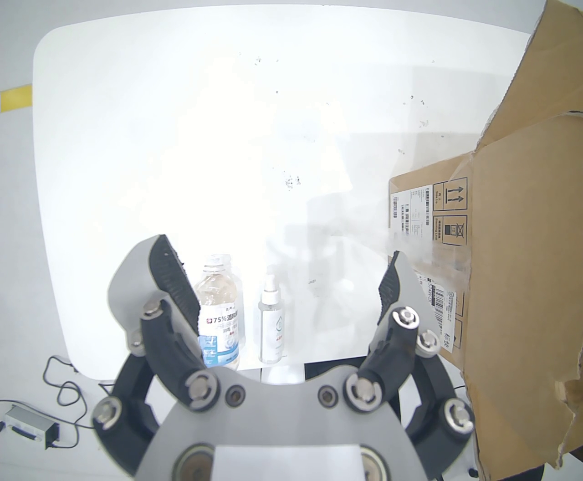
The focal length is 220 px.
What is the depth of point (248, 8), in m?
0.32
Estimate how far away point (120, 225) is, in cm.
33.4
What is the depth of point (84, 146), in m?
0.32
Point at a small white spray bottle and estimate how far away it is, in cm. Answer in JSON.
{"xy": [270, 306], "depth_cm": 33.5}
